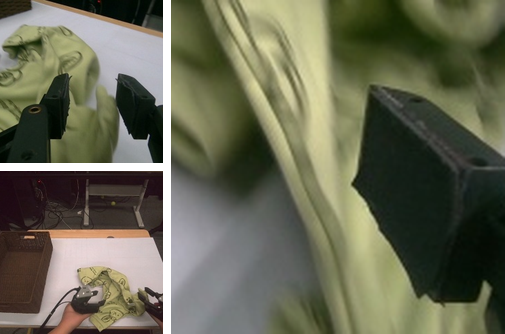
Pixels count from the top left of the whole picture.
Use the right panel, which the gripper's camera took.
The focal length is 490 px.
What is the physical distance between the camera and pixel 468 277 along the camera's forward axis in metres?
0.087

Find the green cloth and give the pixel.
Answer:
(252, 23)

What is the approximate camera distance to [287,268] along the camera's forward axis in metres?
0.142

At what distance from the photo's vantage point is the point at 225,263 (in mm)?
133

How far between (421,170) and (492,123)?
135mm

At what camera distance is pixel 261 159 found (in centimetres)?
16.3

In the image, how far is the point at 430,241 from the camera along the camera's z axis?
3.47 inches

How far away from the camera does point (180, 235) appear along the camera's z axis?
0.436 feet

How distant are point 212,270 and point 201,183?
1.15 inches

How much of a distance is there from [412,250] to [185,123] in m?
0.083

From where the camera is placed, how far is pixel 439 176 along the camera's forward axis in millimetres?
85

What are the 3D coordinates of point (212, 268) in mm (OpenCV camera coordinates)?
(-35, 28, 130)

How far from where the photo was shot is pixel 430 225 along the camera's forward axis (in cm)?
8.8

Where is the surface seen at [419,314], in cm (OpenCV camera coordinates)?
(2.2, 4.1, 14.5)
